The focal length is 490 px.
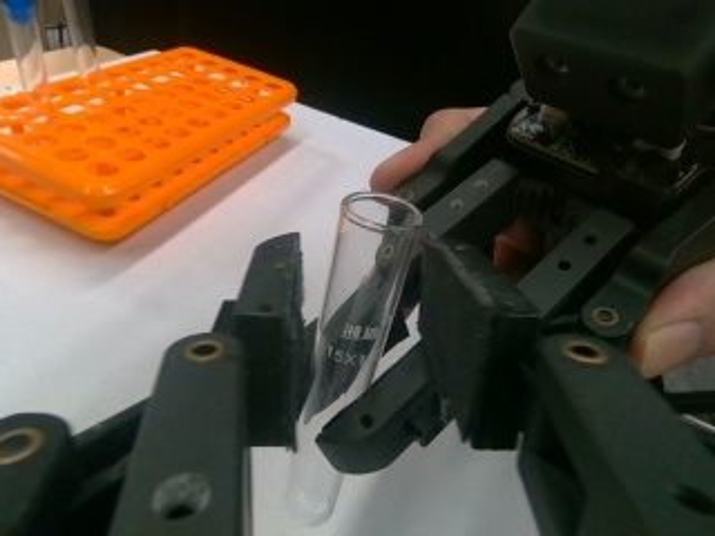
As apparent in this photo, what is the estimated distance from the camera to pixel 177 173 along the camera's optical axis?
315 mm

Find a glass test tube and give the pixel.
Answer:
[376, 237]

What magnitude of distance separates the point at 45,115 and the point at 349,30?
86.7 centimetres

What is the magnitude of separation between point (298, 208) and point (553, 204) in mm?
238

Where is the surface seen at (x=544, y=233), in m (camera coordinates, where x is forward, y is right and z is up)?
(0.167, 0.061, 0.011)

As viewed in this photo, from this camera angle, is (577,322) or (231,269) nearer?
(577,322)

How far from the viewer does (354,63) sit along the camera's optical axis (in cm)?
106.1

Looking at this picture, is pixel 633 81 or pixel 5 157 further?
pixel 5 157

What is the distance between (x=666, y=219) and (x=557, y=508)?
8.4 centimetres

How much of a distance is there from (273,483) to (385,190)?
0.13 meters

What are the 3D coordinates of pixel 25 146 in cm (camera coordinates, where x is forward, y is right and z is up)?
(25.3, -18.5, 6.8)

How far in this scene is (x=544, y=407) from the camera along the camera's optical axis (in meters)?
0.07

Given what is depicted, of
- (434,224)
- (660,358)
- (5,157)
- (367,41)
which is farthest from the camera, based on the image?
(367,41)

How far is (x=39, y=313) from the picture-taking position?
228 mm

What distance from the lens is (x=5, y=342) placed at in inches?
8.31

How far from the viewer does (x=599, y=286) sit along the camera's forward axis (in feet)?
0.41

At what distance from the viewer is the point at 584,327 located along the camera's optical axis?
0.370ft

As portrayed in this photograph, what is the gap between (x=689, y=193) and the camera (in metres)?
0.13
